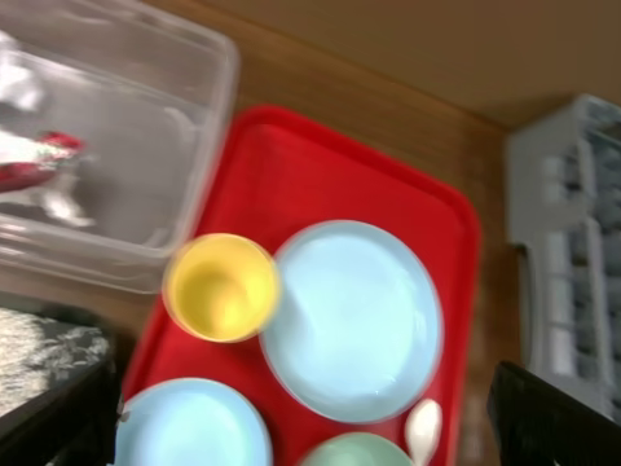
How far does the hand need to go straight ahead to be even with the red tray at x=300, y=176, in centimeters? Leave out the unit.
34.6
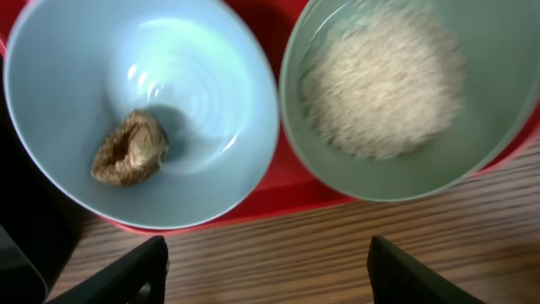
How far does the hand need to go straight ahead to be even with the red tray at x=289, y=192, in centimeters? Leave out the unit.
8.8
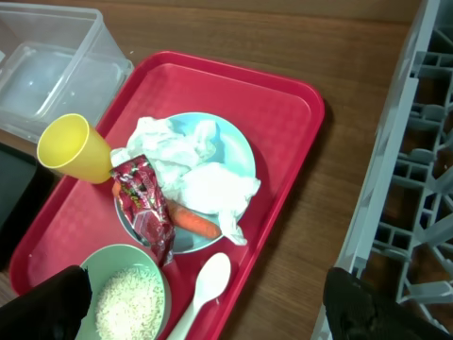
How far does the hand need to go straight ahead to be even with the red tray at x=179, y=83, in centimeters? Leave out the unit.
40.7
